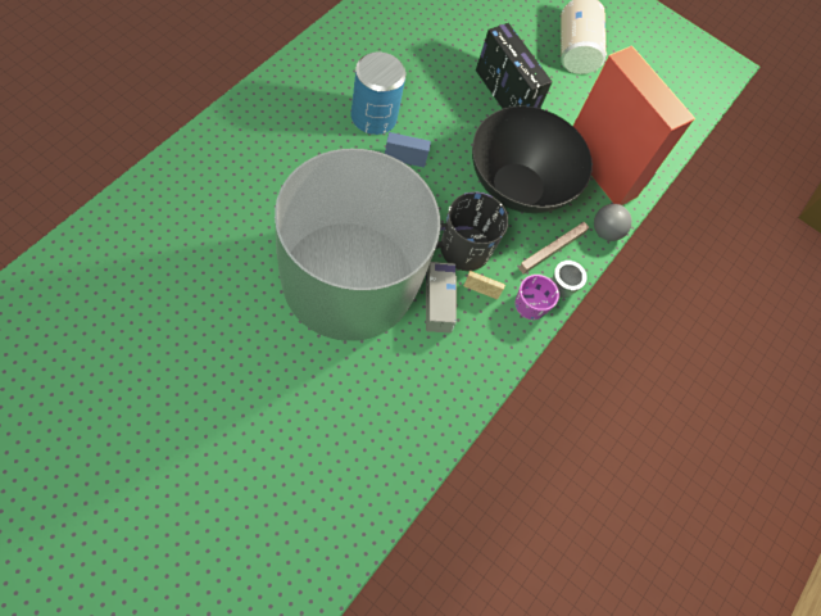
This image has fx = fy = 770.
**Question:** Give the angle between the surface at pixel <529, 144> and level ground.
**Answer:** 49°

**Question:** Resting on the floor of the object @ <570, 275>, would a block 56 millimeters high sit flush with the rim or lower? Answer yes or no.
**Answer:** no

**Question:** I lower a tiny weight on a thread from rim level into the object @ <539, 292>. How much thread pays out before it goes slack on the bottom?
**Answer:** 33 millimeters

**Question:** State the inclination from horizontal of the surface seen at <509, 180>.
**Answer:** 0°

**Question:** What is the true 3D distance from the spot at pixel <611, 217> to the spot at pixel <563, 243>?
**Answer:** 79 millimeters

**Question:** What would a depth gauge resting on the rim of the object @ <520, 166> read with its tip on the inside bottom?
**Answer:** 78 millimeters

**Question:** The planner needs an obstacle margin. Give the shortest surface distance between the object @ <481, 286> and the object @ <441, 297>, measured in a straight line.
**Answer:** 19 millimeters

